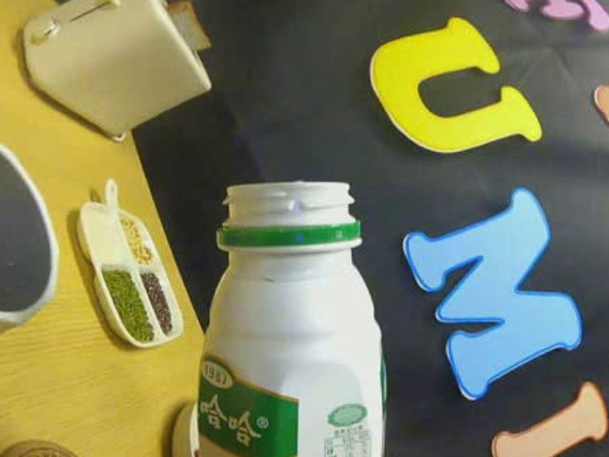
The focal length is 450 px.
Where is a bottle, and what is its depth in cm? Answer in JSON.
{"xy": [293, 374], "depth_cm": 10.1}
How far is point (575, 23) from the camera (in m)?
0.77
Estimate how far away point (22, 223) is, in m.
0.16
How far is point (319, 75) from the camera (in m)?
0.81
